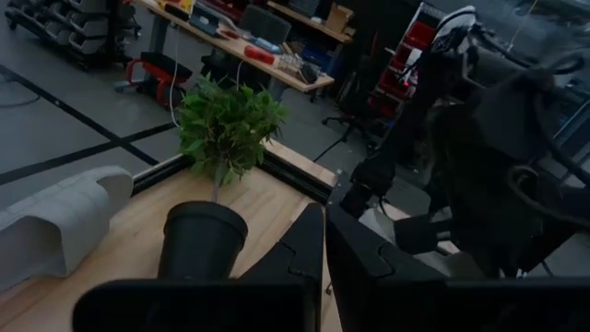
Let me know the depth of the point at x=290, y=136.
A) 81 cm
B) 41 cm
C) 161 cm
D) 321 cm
D)
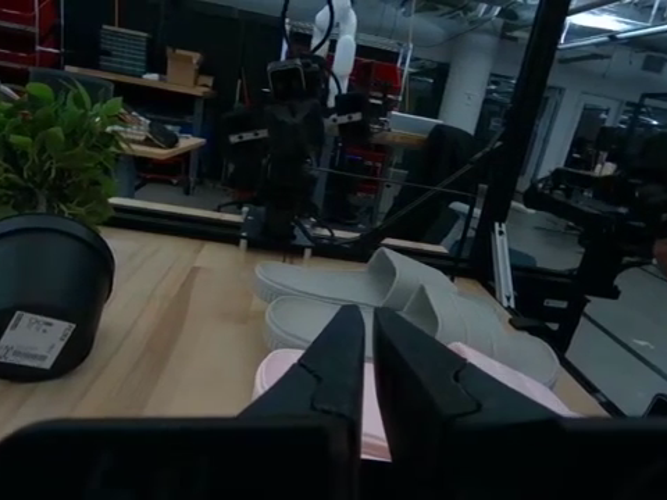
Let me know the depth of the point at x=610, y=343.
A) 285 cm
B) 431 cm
A)
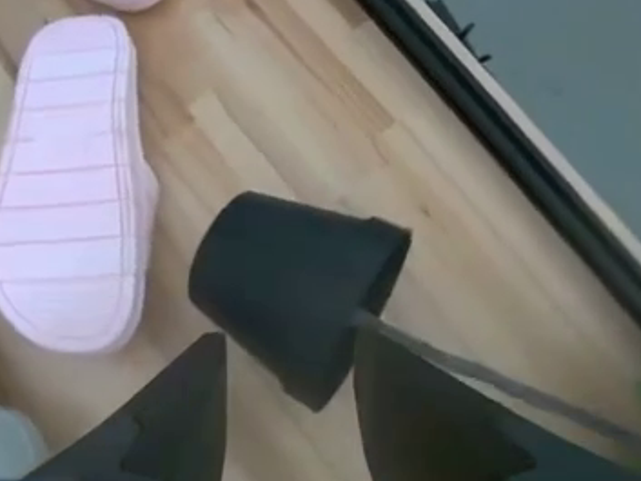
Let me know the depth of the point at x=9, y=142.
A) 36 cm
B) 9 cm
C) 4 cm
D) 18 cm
A)
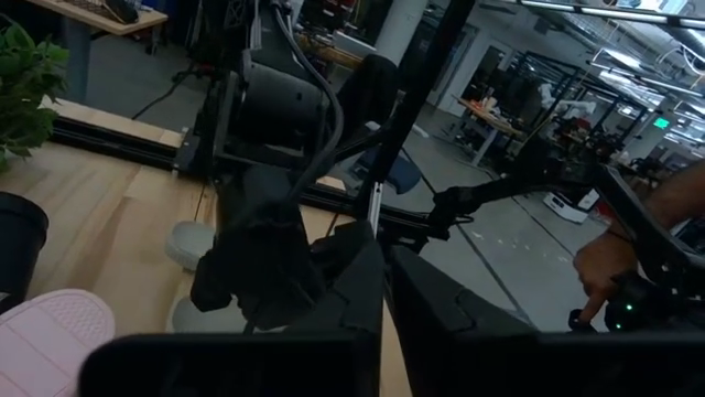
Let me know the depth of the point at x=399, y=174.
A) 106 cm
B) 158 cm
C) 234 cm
C)
